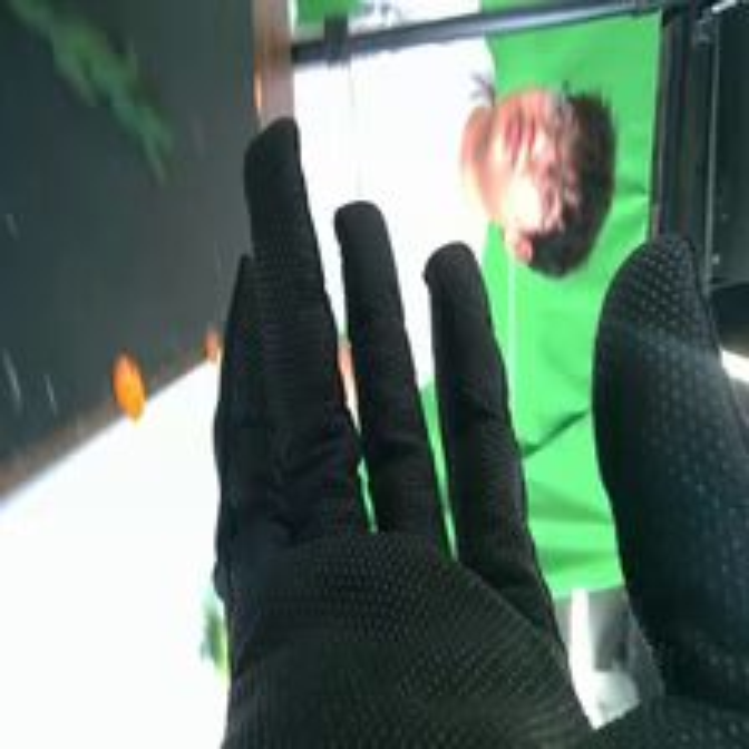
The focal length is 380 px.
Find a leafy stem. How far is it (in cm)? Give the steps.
Location: (105, 75)
Opposite edges: (79, 96), (129, 47)
Size in the image = sqrt((129 - 79)**2 + (96 - 47)**2) = 70 px
Real size ~ 3.5 cm
Depth = focal length * real size / size in the image = 380 * 3.5 / 70 = 19.0 cm
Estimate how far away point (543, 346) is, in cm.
151.3
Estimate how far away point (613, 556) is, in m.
1.60
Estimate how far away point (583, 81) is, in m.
1.24
